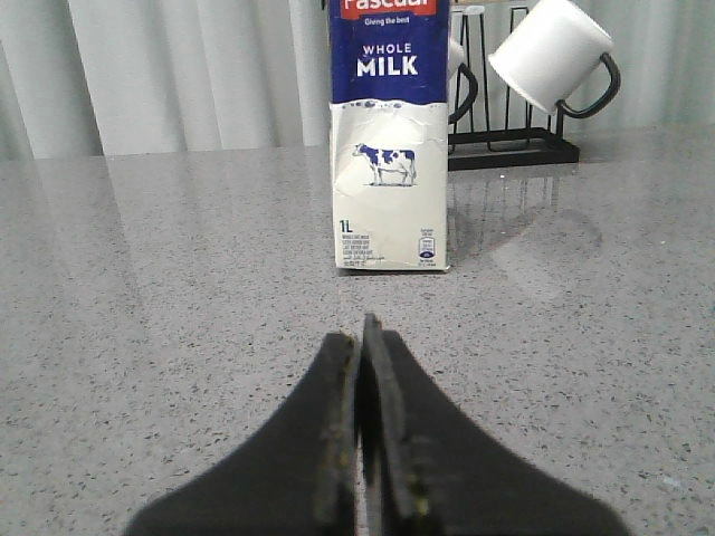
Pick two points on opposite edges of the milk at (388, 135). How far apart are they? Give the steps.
Physical size ≈ 7.0 cm
Opposite edges: (331, 135), (446, 135)
Apparent size = 446 - 331 = 115 px
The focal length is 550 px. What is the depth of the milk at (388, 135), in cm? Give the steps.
Distance from the camera = focal length * physical size / apparent size = 550 * 7.0 / 115 = 33.5 cm
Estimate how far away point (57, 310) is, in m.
0.36
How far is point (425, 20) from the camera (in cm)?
30.7
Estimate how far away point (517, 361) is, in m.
0.27
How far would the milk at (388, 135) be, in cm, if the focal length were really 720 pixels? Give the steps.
Distance from the camera = focal length * physical size / apparent size = 720 * 7.0 / 115 = 43.8 cm
